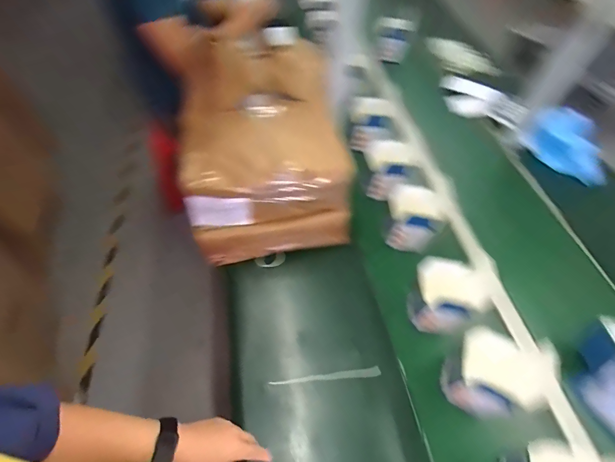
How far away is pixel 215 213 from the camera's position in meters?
0.64

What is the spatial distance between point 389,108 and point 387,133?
0.06 metres

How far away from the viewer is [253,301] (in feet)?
2.27

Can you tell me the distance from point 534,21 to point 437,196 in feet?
4.25

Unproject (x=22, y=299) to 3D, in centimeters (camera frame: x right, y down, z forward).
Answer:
(-90.2, 21.7, 106.1)

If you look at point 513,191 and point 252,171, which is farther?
point 513,191

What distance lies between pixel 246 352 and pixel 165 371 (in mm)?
1055

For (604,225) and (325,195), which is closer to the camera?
(325,195)

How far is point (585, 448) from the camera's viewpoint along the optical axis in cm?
48.4

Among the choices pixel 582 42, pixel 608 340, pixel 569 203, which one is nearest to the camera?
pixel 608 340

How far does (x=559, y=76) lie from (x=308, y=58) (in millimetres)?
620

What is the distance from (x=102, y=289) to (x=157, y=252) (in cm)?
24.0

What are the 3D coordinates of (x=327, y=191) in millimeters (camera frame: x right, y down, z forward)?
(40, -77, 651)

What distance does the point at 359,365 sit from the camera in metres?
0.64

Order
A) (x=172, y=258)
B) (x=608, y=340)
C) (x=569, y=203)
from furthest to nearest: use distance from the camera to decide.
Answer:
1. (x=172, y=258)
2. (x=569, y=203)
3. (x=608, y=340)

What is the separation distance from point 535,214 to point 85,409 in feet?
3.26

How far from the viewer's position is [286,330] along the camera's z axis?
642 millimetres

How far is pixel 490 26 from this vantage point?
153.0 cm

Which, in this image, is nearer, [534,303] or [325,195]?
[325,195]

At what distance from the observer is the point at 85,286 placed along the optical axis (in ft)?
3.98

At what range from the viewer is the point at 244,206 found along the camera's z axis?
63.4cm

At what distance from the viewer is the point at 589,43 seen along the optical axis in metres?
0.75

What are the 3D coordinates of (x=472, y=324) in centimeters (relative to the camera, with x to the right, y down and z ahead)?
(28.8, 16.3, 58.5)
